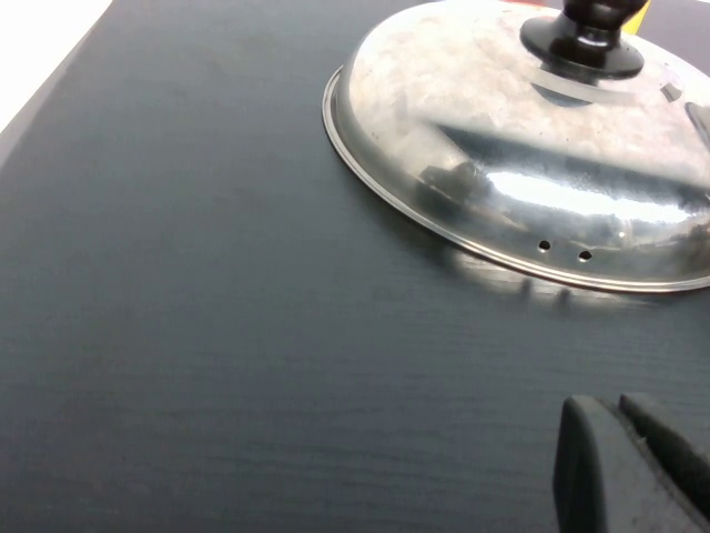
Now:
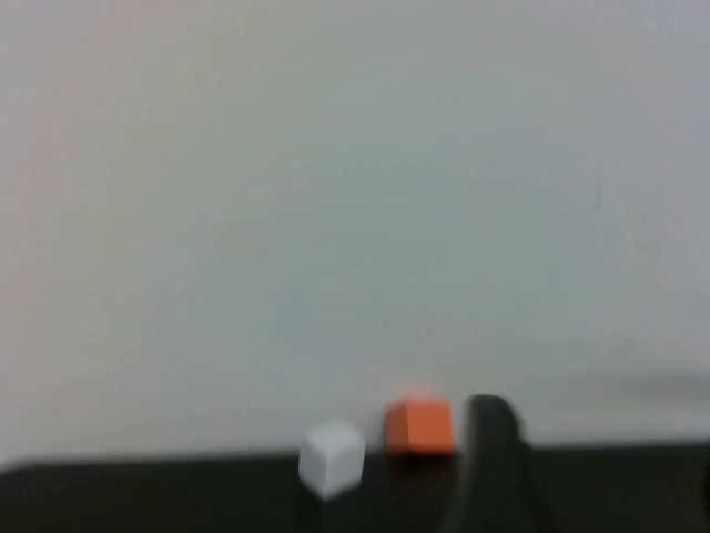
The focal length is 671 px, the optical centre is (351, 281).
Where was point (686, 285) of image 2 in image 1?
out of view
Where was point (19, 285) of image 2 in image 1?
out of view
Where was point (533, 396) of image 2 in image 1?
out of view
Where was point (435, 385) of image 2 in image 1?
out of view
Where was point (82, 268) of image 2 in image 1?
out of view
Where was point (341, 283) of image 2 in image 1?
out of view
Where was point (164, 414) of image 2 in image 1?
out of view
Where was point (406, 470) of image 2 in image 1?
out of view
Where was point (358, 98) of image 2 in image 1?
out of view
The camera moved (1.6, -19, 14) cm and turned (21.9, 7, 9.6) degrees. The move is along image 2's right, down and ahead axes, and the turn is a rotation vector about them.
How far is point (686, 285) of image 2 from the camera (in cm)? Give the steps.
Match in image 1: out of view, so can't triangulate
Estimated depth ≈ 54.3 cm
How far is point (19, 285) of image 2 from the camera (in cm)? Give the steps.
Match in image 1: out of view, so can't triangulate
Estimated depth ≈ 42.6 cm
